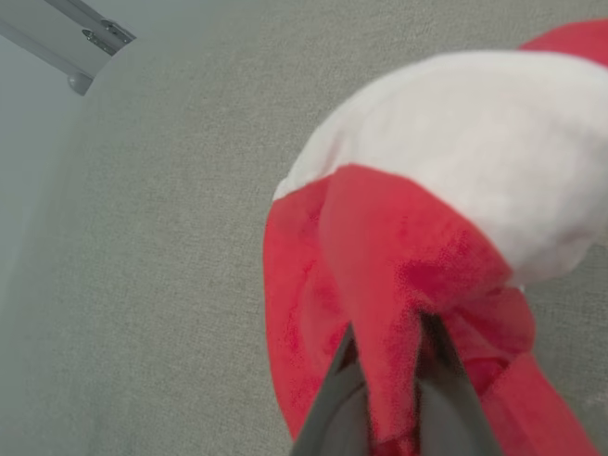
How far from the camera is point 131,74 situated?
1.749 feet

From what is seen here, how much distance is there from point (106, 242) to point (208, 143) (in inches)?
5.26

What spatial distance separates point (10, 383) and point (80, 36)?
69.3 cm

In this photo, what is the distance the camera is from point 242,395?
10.88 inches

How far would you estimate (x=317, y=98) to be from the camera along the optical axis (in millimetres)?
317

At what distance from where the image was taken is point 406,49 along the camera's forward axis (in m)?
0.283

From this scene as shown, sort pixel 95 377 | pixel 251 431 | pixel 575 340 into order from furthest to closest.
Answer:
pixel 95 377, pixel 251 431, pixel 575 340

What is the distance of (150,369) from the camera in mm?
337

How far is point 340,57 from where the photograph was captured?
12.56 inches

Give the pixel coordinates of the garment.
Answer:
[435,239]

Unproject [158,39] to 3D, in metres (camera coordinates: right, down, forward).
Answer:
(-0.150, -0.198, 0.525)

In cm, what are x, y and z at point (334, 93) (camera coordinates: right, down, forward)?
(2.1, -8.9, 30.9)

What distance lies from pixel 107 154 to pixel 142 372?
9.56 inches

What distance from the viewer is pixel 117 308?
0.383 m

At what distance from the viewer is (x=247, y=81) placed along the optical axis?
37.8 centimetres

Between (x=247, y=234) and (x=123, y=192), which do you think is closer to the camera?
(x=247, y=234)

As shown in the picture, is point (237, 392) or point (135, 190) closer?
point (237, 392)

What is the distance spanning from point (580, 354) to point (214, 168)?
280 mm
